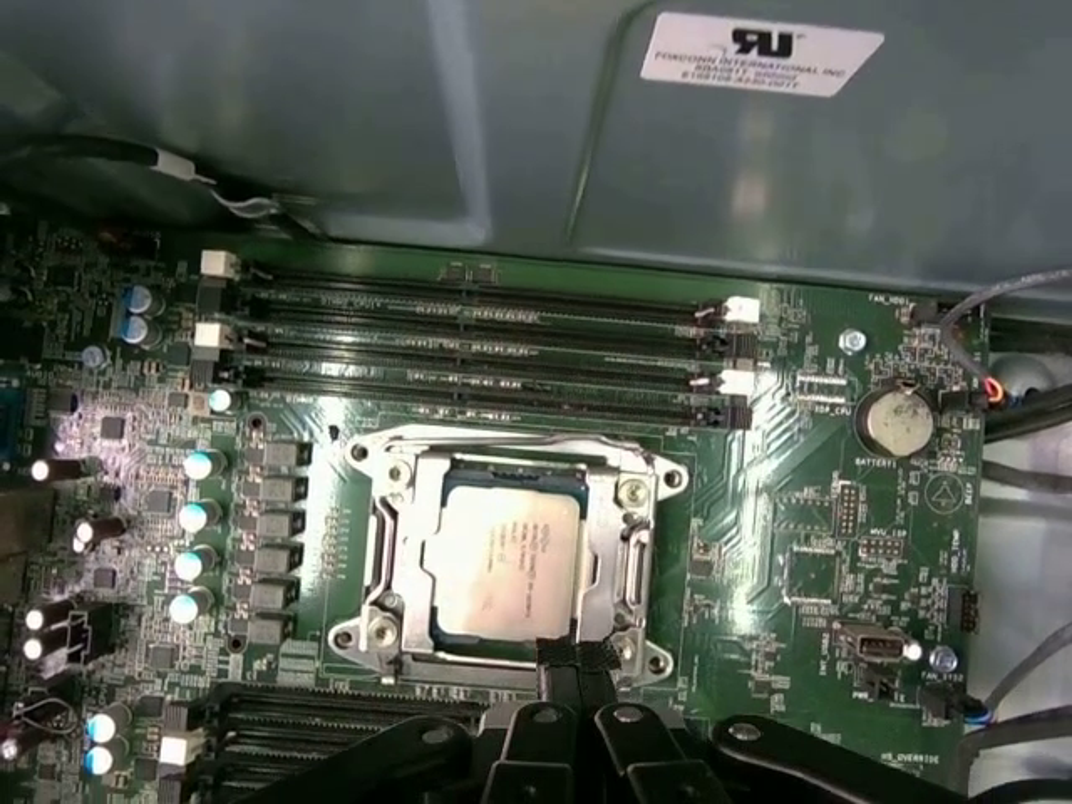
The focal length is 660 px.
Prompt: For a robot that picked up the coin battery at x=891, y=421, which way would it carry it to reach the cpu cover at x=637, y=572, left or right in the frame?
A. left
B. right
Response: A.

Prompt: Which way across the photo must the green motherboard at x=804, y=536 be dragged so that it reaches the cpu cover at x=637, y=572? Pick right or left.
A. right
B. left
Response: B.

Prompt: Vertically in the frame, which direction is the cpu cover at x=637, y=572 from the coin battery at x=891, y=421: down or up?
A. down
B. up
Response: A.

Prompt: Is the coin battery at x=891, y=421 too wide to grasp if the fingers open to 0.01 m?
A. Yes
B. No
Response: A.

